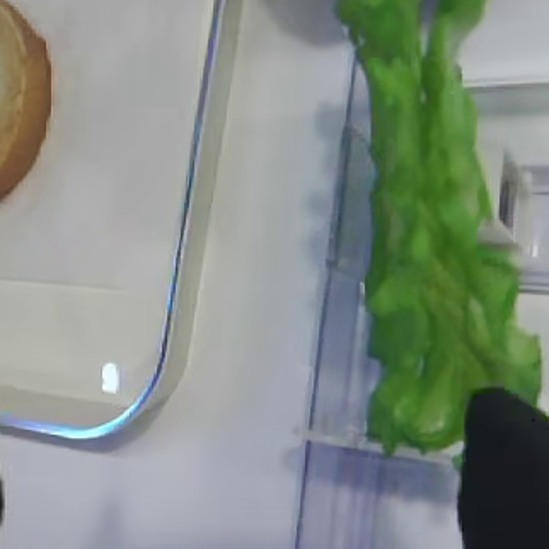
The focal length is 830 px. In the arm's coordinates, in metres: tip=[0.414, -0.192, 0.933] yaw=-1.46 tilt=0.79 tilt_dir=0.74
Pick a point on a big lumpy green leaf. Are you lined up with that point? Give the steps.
Big lumpy green leaf: pixel (442, 292)
Where the gripper would land if lowered vertically: (385, 439)
Gap right in the picture ~ 0.024 m
Gap up in the picture ~ 0.024 m
Picture right, in the arm's axes = (cos(yaw), sin(yaw)) = (cos(-1.46), sin(-1.46)) = (0.111, -0.994)
Picture up, in the arm's axes = (-sin(yaw), cos(yaw)) = (0.994, 0.111)
Move = gap right * picture right + gap up * picture up = 0.024 * (0.111, -0.994) + 0.024 * (0.994, 0.111) = (0.027, -0.021) m
New position = tip + move = (0.414, -0.192) + (0.027, -0.021) = (0.441, -0.213) m
Distance to move = sqrt(0.027**2 + (-0.021)**2) = 0.034 m
Lined up (within 0.02 m)? 0.034 >= 0.02, so no
